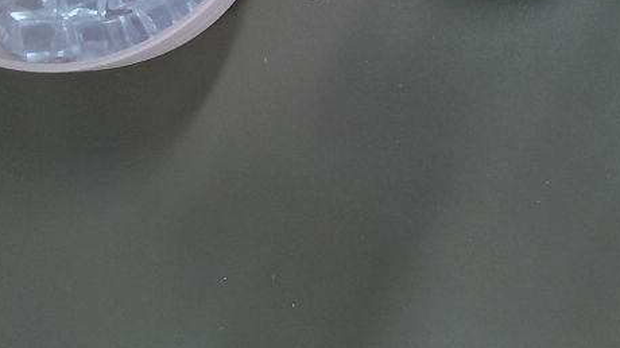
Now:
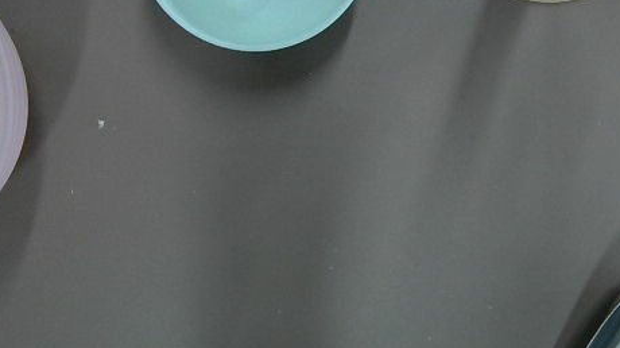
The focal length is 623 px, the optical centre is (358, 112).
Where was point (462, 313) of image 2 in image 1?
out of view
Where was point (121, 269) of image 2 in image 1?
[301, 154]
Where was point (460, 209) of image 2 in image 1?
out of view
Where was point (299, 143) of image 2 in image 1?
[527, 55]
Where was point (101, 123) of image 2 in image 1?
out of view
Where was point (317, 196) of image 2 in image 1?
[536, 117]
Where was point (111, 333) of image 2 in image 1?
[272, 225]
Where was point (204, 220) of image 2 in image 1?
[404, 118]
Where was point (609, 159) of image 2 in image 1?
out of view
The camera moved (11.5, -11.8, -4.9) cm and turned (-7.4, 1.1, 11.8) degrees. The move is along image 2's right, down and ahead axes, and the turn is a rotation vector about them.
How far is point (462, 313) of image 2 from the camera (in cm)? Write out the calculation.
In image 1: out of view, so can't triangulate
Depth ≈ 40.3 cm
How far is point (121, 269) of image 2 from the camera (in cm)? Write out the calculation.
In image 1: (301, 154)
Lens distortion: small
Without the rotation = (301, 154) rotated by (7.4, -1.1, -11.8) degrees = (291, 86)
Parallax in y = 86 − 269 = -183 px
Pixels from centre = 86 − 112 = -26 px
Depth = (focal length × move down − pixels from centre × move ahead) ÷ parallax = (623 × (-11.8) − (-26) × (-4.9)) ÷ (-183) = (-7351.4 − 127.4) ÷ (-183) = -7478.8 ÷ (-183) = 40.9 cm
